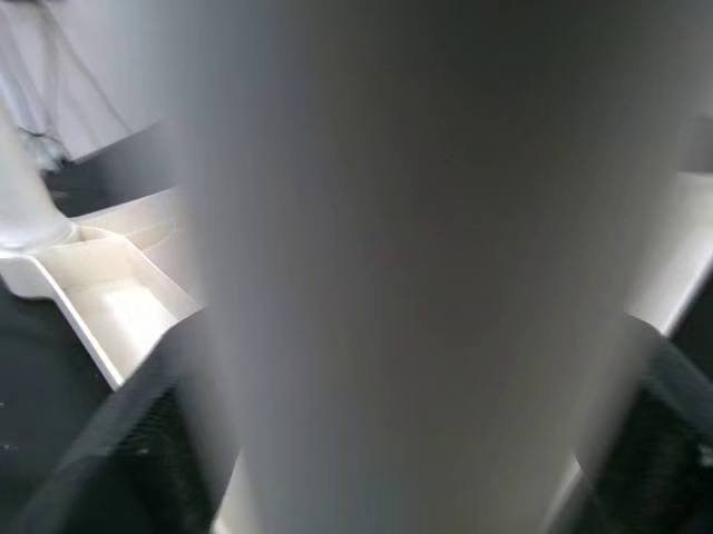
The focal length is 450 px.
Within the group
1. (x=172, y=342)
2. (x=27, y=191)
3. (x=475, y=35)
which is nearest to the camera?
(x=475, y=35)

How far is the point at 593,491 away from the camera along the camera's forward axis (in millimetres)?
68

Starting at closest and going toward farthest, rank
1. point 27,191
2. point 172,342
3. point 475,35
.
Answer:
point 475,35
point 172,342
point 27,191

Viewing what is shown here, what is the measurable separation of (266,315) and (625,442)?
53 mm

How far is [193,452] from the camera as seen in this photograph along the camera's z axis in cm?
6.3

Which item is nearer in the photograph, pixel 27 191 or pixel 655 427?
pixel 655 427

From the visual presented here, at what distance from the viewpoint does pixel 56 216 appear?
30.5cm

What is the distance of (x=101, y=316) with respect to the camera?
0.255 meters

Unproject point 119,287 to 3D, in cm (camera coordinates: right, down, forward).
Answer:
(-14.8, 1.5, 27.7)

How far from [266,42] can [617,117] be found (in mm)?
40

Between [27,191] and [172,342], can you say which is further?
[27,191]

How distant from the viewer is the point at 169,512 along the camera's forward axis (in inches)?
2.36

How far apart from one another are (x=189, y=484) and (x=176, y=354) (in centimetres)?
1.8

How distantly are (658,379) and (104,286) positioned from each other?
0.295 m

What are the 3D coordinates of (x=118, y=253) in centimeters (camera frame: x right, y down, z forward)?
(-16.2, -0.7, 30.1)

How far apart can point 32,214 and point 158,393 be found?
299mm

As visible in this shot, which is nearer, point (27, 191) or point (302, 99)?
point (302, 99)

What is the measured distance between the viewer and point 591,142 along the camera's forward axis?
0.162ft

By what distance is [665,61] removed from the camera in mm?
67

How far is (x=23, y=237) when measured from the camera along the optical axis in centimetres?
28.7

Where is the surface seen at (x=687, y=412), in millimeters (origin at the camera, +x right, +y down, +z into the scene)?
(40, 18, 56)

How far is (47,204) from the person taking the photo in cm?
30.0
